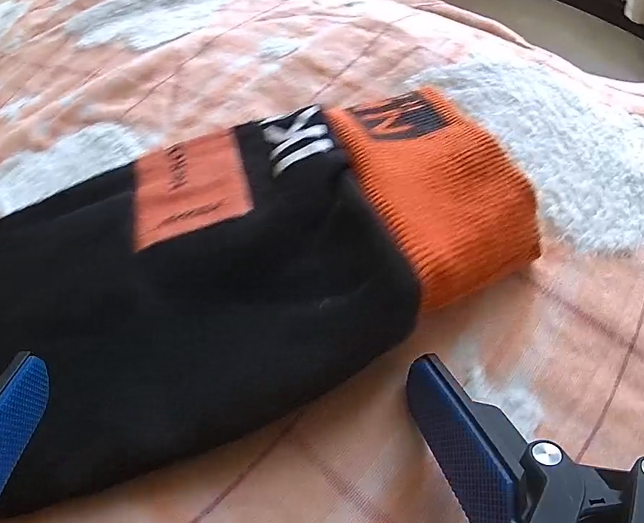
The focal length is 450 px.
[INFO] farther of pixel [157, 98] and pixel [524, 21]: Pixel [524, 21].
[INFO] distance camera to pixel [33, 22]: 315 millimeters.
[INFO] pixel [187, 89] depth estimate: 193 millimeters.
